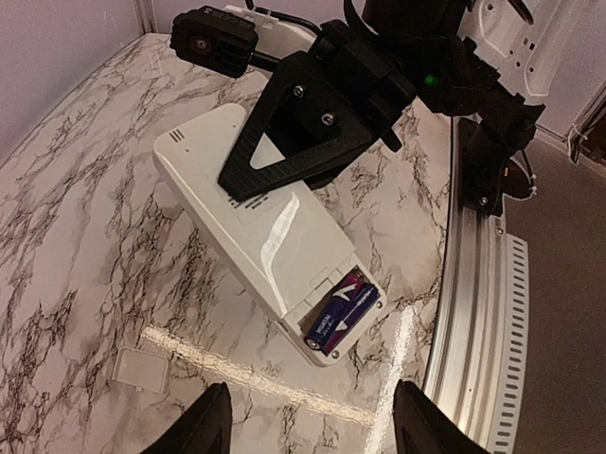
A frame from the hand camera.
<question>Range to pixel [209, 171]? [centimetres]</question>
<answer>About 13.8 cm</answer>
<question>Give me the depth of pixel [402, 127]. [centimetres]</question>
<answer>About 46.5 cm</answer>
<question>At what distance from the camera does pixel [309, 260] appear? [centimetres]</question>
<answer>About 14.7 cm</answer>
